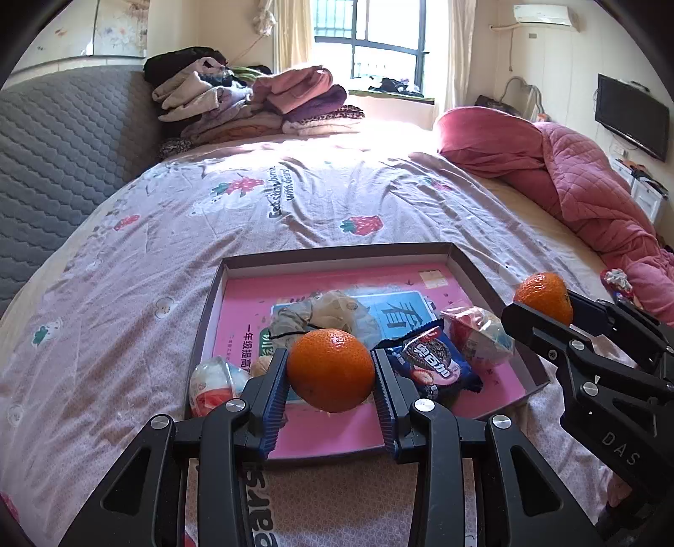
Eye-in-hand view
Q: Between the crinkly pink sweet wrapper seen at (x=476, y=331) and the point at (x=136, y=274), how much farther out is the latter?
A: It's 11.5 cm farther away.
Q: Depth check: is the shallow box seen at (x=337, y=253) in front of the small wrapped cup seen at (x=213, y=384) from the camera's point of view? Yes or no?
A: no
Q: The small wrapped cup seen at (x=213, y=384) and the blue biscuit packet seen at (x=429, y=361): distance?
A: Just about 15.1 cm.
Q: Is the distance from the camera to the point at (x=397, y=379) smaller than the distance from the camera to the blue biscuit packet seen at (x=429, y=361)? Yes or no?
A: yes
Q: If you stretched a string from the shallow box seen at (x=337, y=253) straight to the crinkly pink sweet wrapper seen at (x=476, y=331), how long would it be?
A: Best guess: 18.6 cm.
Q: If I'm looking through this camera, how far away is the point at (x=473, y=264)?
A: Its depth is about 28.9 cm.
